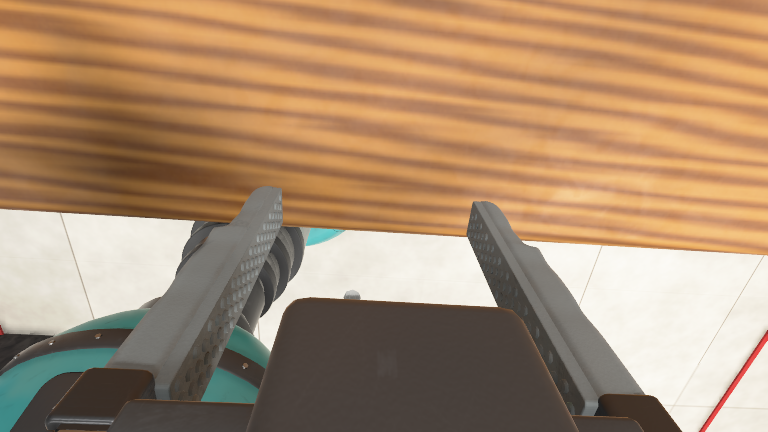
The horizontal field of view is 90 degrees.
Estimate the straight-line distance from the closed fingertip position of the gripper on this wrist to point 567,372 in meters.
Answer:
0.10

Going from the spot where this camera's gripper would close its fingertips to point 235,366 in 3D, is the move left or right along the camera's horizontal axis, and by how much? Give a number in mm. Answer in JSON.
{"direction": "left", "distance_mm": 106}

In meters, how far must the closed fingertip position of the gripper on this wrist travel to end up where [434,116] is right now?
0.22

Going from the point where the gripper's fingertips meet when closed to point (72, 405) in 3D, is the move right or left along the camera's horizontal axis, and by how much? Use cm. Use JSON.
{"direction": "left", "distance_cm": 4.9}

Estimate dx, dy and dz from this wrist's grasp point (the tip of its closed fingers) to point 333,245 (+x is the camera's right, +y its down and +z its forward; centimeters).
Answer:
(-16.9, 10.2, 115.0)

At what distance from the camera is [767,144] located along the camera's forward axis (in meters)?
0.38

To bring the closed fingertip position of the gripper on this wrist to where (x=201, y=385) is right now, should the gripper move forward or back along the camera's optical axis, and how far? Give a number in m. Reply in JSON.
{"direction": "back", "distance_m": 0.081}

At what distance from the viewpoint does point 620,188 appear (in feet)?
1.30

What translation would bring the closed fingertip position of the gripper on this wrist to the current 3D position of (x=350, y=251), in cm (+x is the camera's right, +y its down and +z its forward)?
(-11.2, 12.4, 116.3)

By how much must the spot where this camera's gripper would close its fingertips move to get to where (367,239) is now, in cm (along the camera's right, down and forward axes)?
(-5.3, 8.1, 114.3)

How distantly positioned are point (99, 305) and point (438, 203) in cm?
152.1

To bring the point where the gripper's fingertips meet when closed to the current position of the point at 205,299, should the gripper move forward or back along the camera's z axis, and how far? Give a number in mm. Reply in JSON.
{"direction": "back", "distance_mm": 73}

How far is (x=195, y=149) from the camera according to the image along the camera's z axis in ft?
1.21

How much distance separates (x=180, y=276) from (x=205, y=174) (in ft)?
1.01

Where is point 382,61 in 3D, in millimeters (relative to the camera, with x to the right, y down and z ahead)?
(-1, -135, 338)

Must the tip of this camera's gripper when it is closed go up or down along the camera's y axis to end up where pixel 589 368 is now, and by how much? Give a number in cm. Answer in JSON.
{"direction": "down", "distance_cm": 3.5}

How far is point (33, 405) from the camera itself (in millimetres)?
234

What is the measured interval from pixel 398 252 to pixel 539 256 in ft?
3.99

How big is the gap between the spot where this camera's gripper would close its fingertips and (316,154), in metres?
0.22

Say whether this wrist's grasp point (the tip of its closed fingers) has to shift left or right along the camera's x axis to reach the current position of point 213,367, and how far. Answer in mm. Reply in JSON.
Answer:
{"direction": "left", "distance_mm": 39}
